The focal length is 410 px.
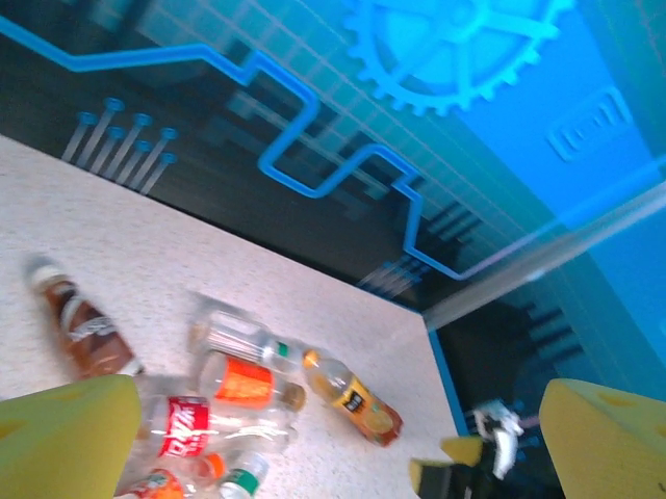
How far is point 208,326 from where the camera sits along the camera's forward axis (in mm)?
529

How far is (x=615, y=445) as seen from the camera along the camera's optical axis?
69 mm

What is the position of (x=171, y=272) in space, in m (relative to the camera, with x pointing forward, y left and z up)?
(0.587, 0.235, -0.035)

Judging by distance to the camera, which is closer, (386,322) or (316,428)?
(316,428)

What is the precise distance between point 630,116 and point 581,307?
15.39 inches

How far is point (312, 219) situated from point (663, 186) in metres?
0.691

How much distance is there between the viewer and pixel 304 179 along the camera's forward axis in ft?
2.178

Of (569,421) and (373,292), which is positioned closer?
(569,421)

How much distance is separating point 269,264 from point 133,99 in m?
0.350

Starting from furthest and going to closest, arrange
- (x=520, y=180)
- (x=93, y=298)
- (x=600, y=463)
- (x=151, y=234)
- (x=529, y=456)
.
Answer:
(x=529, y=456) → (x=520, y=180) → (x=151, y=234) → (x=93, y=298) → (x=600, y=463)

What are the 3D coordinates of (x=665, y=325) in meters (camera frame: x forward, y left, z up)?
(0.736, -0.611, -0.142)

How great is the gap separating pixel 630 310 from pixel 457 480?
1.838ft

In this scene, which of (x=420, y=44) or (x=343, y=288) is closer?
(x=420, y=44)

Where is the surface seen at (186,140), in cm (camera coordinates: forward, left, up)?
(57.2, 20.7, 15.3)

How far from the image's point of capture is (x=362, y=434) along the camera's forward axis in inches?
26.77

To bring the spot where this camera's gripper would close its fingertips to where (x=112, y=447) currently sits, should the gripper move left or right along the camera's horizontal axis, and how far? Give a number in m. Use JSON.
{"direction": "left", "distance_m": 0.048}

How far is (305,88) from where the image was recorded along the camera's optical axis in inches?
21.29

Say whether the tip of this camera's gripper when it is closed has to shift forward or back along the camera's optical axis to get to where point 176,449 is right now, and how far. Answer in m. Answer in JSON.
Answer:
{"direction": "forward", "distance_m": 0.321}

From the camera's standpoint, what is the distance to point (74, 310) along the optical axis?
42.1 cm

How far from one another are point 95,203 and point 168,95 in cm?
18.5

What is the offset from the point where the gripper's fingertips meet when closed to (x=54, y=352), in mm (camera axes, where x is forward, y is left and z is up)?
(334, 298, -77)

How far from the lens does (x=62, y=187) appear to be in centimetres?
53.9

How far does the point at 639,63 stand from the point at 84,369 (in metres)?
0.816

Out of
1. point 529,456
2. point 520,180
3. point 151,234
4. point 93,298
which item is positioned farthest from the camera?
point 529,456

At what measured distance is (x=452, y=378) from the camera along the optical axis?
3.298 ft

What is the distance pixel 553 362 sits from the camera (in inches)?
33.54

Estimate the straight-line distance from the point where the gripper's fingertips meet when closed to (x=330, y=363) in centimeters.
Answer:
58.1
